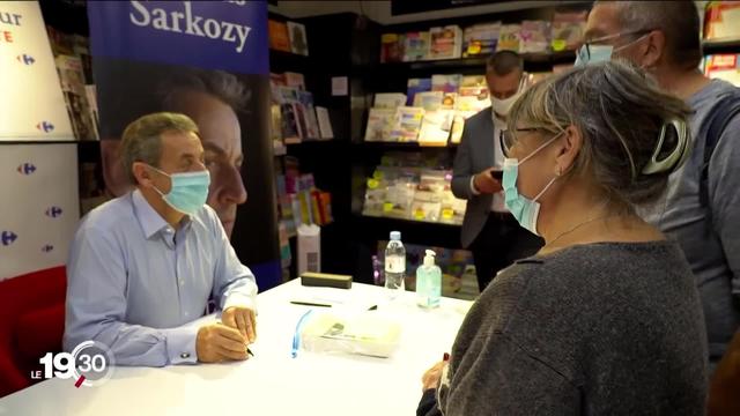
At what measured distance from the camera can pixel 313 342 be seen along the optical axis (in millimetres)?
1559

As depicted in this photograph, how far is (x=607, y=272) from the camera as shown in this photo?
0.74 m

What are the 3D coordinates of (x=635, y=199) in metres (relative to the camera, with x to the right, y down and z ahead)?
(0.44, -0.01, 0.85)

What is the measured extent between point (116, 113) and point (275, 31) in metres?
1.74

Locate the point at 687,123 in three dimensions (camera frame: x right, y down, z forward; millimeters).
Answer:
(538, -144, 878)

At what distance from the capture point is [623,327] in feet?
2.34

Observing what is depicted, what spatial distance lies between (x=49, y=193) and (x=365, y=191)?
2.46 m

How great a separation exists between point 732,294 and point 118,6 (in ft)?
9.02

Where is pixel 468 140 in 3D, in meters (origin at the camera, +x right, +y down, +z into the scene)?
(0.62, -0.42, 3.22)

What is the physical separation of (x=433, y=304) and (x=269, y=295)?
26.2 inches

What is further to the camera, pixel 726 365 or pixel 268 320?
pixel 268 320

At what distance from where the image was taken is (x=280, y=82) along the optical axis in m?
4.12

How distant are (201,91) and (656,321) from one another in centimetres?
270

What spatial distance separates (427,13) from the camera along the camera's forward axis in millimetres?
4199

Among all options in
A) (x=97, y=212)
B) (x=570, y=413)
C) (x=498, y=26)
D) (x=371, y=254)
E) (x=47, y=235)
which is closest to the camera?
(x=570, y=413)

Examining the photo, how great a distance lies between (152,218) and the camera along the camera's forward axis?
1775 mm

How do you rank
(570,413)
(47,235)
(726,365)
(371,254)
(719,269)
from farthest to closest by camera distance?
1. (371,254)
2. (47,235)
3. (719,269)
4. (726,365)
5. (570,413)

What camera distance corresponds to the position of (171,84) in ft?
9.16

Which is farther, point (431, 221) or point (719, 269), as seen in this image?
point (431, 221)

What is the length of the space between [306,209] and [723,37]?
10.0 ft

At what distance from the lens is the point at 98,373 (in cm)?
143

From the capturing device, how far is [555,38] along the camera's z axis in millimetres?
3557
